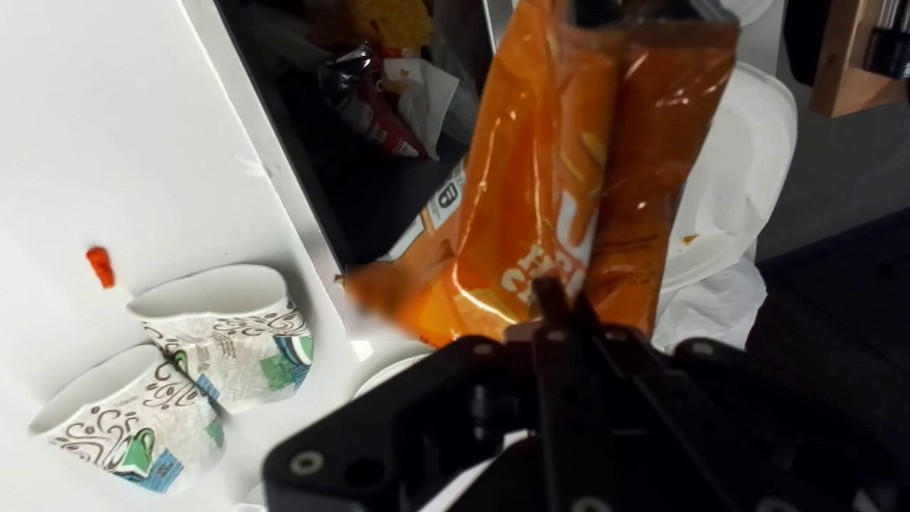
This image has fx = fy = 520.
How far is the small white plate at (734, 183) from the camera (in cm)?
43.7
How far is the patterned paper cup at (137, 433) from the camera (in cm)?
38.7
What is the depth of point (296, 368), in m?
0.406
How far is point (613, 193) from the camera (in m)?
0.139
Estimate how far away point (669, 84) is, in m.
0.125
